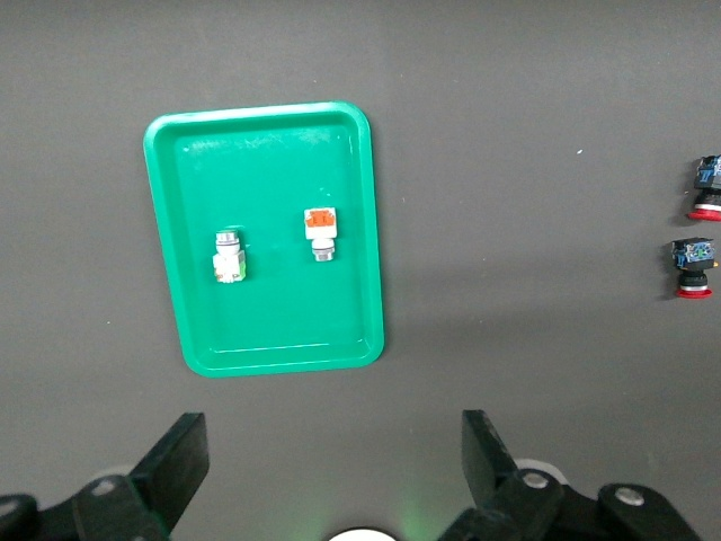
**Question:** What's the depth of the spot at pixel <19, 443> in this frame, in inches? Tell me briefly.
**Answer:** That's 24.7 inches.

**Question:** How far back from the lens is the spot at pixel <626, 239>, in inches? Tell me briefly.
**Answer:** Close to 22.5 inches.

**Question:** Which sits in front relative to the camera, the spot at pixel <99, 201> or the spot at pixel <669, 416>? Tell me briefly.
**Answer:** The spot at pixel <99, 201> is closer.

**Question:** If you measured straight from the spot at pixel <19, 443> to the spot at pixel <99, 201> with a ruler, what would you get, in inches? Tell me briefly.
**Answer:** Somewhere around 15.2 inches.

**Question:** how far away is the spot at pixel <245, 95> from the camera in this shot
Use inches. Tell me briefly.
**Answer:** The depth is 20.3 inches.

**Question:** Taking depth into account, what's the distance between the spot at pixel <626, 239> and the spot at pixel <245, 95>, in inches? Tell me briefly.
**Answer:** Looks like 20.4 inches.

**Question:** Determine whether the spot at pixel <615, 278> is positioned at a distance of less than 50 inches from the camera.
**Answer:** yep

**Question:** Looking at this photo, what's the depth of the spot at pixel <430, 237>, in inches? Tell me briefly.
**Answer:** Close to 22.2 inches.

